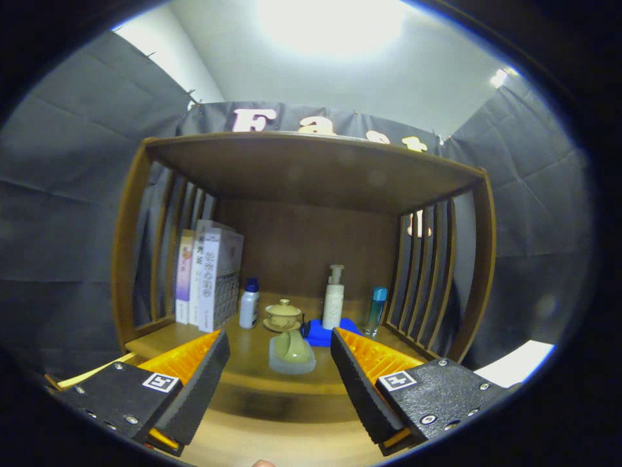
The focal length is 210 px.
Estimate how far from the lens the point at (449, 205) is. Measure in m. 0.34
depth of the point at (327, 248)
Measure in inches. 22
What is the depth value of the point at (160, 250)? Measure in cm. 31
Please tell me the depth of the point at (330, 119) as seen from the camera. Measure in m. 1.25
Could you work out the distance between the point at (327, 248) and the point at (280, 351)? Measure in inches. 13
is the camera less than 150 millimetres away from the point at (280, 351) no
